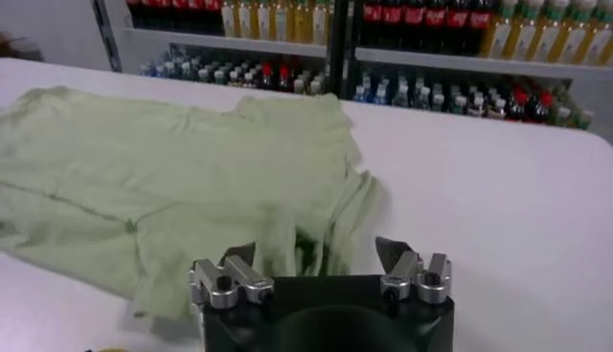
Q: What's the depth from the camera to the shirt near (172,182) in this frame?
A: 36.1 cm
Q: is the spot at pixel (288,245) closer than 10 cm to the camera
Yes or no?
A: No
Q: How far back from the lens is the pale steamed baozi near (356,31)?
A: This photo doesn't show any pale steamed baozi.
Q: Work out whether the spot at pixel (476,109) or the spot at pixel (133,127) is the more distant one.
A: The spot at pixel (476,109)
